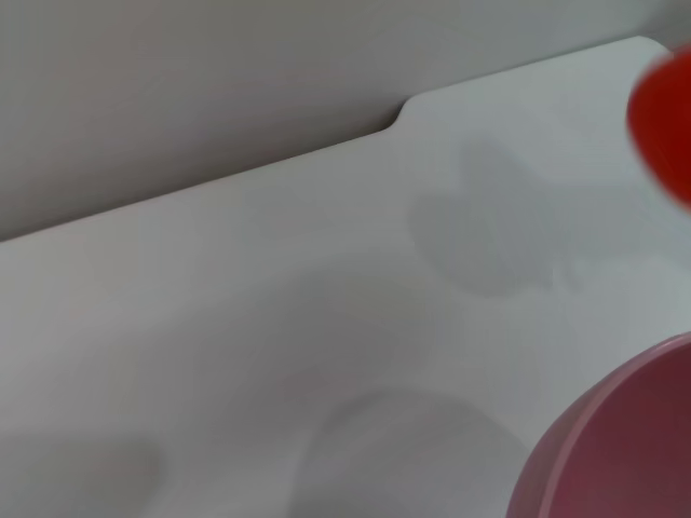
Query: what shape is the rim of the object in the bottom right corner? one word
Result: round
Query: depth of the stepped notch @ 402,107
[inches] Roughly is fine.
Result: 20 in
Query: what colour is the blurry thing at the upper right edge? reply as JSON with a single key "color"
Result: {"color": "red"}
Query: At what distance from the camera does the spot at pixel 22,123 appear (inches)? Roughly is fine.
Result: 12 in
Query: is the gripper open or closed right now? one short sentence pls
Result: Can't tell, both jaws aren't clearly visible in this view.
